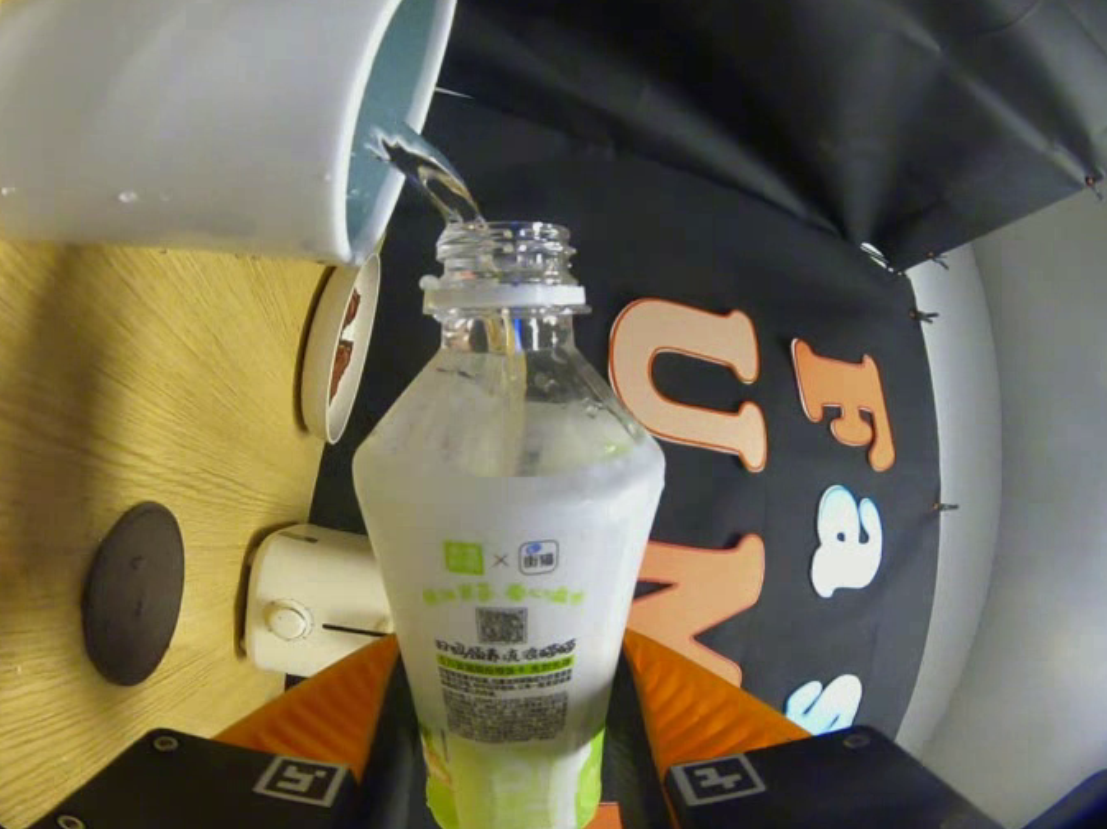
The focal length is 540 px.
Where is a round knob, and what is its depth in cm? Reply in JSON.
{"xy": [285, 617], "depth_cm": 30.7}
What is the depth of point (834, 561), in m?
0.780
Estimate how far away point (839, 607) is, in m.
0.758
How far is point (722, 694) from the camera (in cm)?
9.3
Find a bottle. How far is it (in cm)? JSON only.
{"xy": [505, 456], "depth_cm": 8.0}
